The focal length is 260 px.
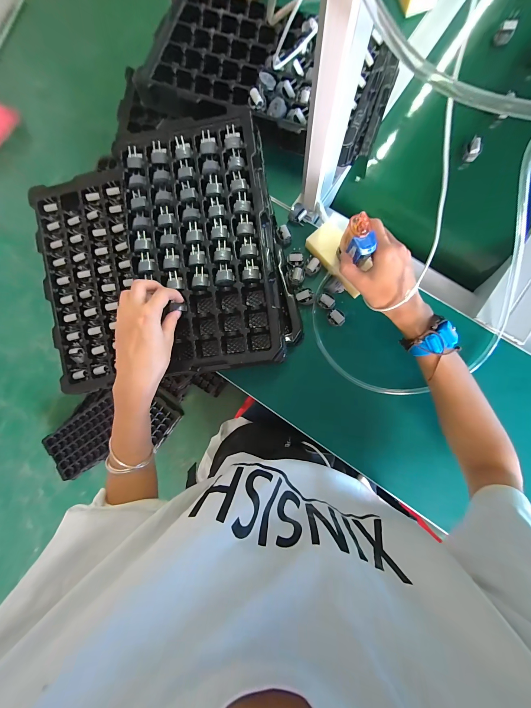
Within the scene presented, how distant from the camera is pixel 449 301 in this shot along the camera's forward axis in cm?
44.2

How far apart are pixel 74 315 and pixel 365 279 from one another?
1.547 feet

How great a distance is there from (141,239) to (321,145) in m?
0.27

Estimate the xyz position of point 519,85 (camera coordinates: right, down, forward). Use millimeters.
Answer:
(454, -480, 468)

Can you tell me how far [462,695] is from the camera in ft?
0.49

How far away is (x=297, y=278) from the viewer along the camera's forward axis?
0.41 meters

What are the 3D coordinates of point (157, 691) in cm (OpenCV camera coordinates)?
(-5.9, 18.5, 14.4)

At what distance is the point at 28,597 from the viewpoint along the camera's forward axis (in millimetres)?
199

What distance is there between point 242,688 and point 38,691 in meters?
0.11

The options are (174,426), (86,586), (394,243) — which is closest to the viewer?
(86,586)

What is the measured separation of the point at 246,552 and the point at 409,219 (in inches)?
25.87

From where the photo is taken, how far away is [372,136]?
41.3cm

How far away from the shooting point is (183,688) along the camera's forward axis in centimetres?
14.6

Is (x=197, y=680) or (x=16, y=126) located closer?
(x=197, y=680)

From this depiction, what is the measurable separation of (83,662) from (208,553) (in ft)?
0.29

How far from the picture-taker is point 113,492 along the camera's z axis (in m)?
0.34

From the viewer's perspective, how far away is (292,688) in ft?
0.48

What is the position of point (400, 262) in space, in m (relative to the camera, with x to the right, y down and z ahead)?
(0.169, -0.114, 0.329)

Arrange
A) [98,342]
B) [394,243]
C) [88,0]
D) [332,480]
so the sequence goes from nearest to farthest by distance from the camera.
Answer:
[394,243]
[332,480]
[98,342]
[88,0]

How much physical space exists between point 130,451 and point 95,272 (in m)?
0.30

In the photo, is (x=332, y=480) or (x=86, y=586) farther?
(x=332, y=480)

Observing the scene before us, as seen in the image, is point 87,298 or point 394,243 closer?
point 394,243

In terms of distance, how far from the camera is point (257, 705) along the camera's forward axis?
14.2 centimetres
